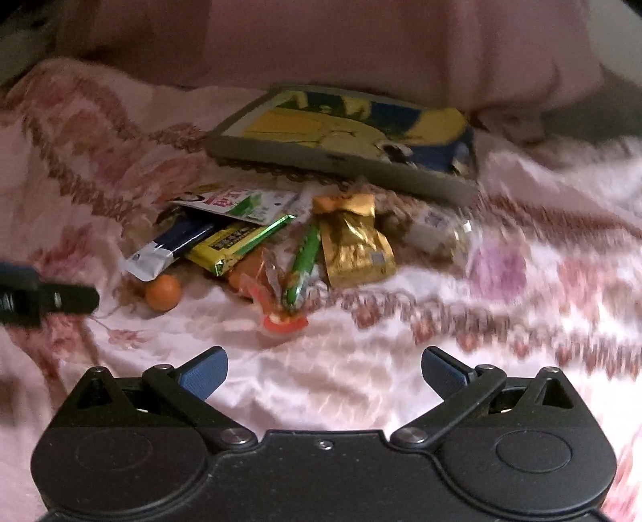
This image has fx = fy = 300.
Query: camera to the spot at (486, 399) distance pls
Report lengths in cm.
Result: About 6.9 centimetres.
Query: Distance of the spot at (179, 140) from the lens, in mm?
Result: About 400 millimetres.
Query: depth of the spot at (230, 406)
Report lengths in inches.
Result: About 7.2 inches.
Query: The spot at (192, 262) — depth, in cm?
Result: About 27.6 centimetres.
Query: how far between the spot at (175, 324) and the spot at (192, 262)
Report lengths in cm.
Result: About 7.2 centimetres.
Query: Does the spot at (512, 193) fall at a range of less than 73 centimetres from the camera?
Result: Yes.
